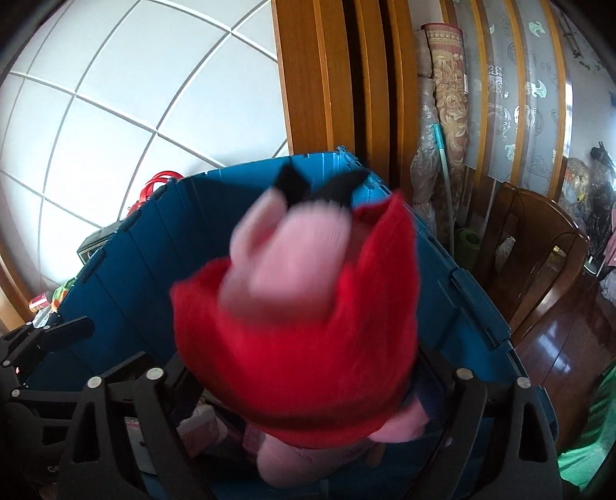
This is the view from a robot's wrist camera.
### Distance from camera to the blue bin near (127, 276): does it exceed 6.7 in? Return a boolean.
true

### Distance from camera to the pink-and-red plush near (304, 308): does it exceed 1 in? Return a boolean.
true

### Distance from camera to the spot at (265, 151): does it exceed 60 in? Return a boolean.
false

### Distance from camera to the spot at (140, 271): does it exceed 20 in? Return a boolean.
false

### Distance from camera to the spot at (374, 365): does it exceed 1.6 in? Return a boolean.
true

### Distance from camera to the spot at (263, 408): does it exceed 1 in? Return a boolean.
true

